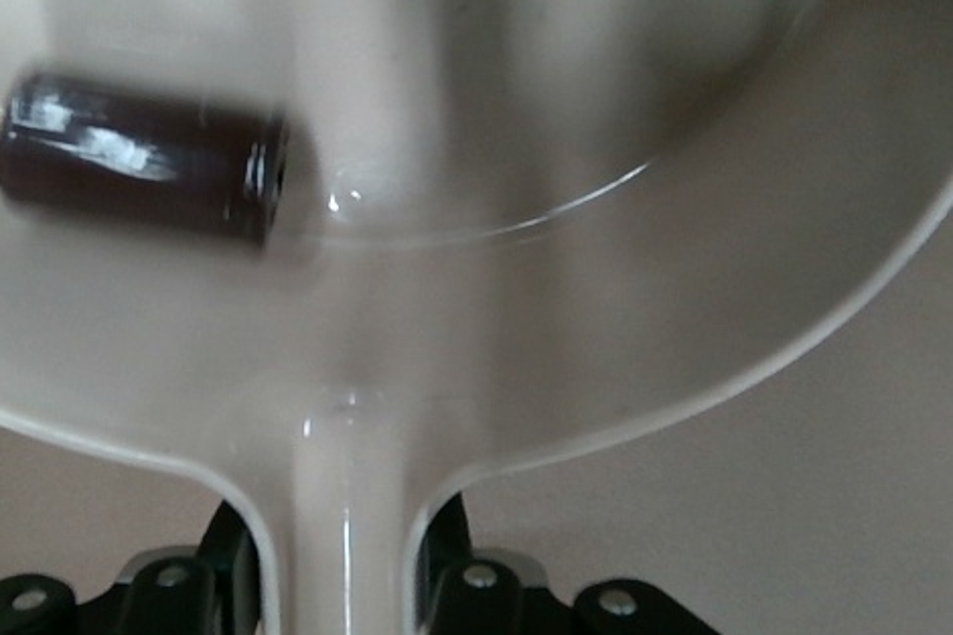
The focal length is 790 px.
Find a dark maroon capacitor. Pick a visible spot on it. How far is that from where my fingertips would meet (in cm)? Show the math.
Where the fingertips would meet: pixel (344, 545), depth ≈ 16.4 cm
Dark maroon capacitor: pixel (140, 155), depth ≈ 16.7 cm
Forward = object depth − fingertip depth = 16.7 − 16.4 = 0.3 cm
Right of the fingertips ≈ -4.4 cm
Down from the fingertips ≈ -8.2 cm
Distance = √(forward² + right² + down²) = √(0.3² + (-4.4)² + (-8.2)²) = 9.3 cm
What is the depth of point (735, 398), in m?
0.21
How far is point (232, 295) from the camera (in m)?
0.17
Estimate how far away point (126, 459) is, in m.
0.14
